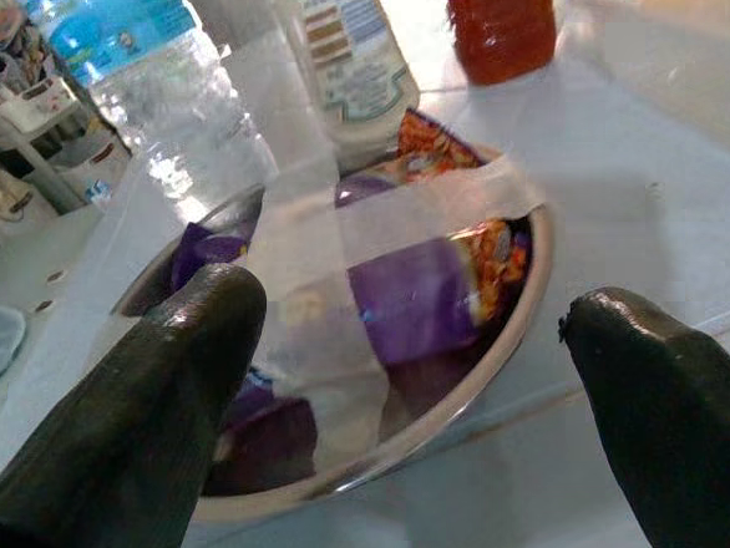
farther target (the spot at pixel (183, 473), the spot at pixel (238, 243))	The spot at pixel (238, 243)
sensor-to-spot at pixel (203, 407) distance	3 in
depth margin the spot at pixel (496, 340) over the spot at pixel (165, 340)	2 in
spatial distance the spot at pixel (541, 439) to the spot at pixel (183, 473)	3 in
